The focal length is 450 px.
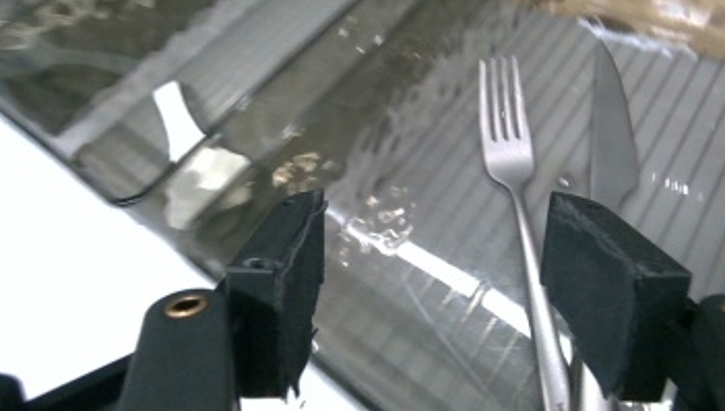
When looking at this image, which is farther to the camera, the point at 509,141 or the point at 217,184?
the point at 509,141

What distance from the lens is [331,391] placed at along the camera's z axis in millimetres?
181

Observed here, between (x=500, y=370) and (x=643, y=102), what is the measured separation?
0.510ft

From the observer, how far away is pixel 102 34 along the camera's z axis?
0.331m

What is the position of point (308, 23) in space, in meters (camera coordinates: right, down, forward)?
(-0.036, -0.123, 0.303)

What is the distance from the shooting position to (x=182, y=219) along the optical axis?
0.146 metres

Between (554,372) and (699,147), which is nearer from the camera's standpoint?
(554,372)

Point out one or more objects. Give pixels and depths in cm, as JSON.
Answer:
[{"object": "fork", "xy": [515, 199], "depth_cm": 20.3}, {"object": "knife", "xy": [612, 133], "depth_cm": 21.3}]

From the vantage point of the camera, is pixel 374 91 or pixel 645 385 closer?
pixel 645 385

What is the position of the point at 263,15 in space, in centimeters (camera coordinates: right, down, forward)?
(-7.0, -13.5, 31.8)

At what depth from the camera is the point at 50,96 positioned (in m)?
0.306

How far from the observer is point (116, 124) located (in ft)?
0.945

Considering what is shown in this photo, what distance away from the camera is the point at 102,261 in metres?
0.237

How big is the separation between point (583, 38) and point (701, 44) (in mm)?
59

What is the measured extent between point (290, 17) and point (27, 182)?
192 mm

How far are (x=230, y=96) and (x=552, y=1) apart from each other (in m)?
0.207

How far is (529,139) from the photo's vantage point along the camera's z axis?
0.723ft

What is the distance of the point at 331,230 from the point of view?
0.217 meters
